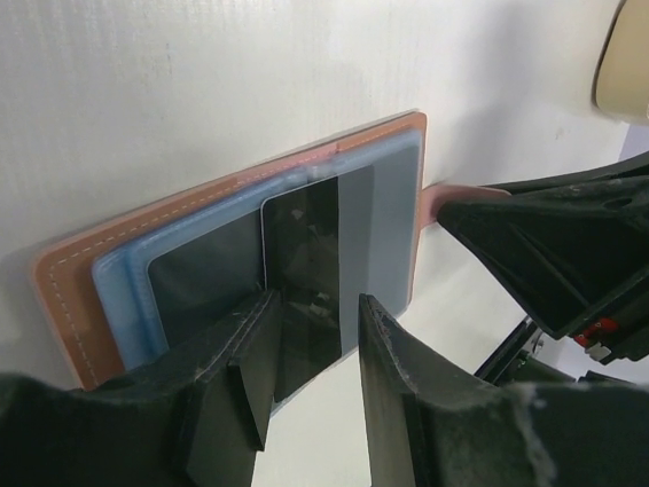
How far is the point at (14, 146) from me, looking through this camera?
The depth of the point at (14, 146) is 9.2 centimetres.
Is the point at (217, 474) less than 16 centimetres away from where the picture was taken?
Yes.
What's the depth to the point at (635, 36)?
The point at (635, 36) appears at a camera distance of 33.7 centimetres.
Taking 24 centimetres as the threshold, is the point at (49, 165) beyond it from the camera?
No.
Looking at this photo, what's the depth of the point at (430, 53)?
In camera coordinates, the point at (430, 53) has a depth of 18.9 centimetres.
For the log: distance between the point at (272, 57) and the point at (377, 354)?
The distance from the point at (272, 57) to the point at (377, 354) is 9.1 centimetres.
